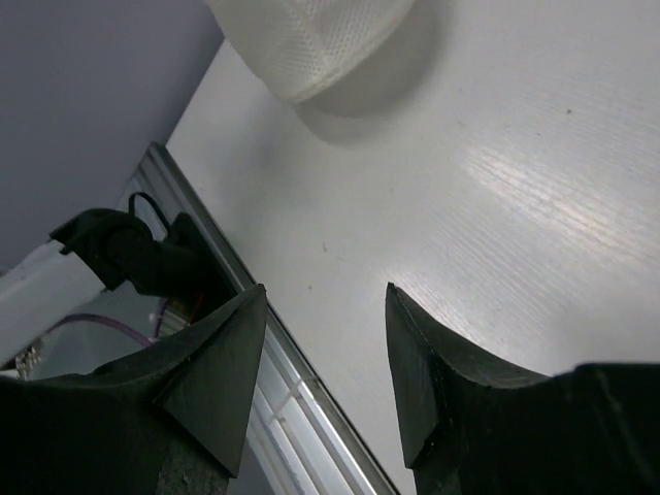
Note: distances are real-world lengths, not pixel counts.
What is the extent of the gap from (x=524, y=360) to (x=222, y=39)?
2.042 ft

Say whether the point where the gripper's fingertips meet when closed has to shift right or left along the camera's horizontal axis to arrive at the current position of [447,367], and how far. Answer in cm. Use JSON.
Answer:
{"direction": "right", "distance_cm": 2.5}

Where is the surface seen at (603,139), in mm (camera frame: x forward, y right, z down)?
(258, 170, -68)

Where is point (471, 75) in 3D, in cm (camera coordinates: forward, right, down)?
(32.7, 10.8, -13.8)

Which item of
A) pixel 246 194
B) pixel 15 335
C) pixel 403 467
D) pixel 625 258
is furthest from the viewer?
pixel 246 194

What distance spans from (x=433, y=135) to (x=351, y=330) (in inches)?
7.02

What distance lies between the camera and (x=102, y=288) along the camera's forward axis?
382 mm

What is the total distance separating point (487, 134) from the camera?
0.308 meters

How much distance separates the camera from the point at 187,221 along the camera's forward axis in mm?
530

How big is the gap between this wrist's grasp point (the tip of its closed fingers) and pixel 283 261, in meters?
0.275

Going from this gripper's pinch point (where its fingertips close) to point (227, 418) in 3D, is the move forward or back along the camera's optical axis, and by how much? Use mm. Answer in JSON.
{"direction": "back", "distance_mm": 50}

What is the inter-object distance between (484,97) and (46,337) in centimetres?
88.2

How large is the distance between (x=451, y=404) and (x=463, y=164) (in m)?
0.280

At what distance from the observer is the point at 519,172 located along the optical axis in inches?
11.29

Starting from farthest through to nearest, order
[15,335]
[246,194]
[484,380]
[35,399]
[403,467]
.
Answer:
[246,194] > [15,335] > [403,467] > [484,380] > [35,399]

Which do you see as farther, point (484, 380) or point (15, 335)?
point (15, 335)

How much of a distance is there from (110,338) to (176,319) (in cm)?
19.2

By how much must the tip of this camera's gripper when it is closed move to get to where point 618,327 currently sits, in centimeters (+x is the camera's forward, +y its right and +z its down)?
(8.3, 16.7, 2.9)

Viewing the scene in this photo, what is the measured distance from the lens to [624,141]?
9.85 inches

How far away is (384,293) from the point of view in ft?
1.099

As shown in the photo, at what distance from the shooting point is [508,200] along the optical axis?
11.29 inches

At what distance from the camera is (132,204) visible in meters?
0.649

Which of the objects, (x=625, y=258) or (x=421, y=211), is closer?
(x=625, y=258)

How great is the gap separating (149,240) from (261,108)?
0.211 metres

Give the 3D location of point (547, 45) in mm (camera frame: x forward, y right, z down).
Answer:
(294, 153, -146)

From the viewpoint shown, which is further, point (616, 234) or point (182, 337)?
point (616, 234)

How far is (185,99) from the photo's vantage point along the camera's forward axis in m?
0.654
